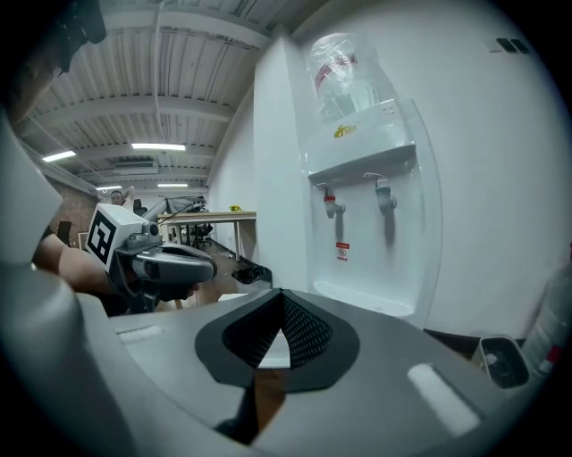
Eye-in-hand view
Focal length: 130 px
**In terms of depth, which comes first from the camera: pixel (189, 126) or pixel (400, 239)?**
pixel (400, 239)

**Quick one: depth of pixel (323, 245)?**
0.360 m

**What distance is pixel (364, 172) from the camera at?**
0.257 m

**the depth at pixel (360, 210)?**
0.277 m

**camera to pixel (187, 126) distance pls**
2.398 m

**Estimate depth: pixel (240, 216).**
1.369 m

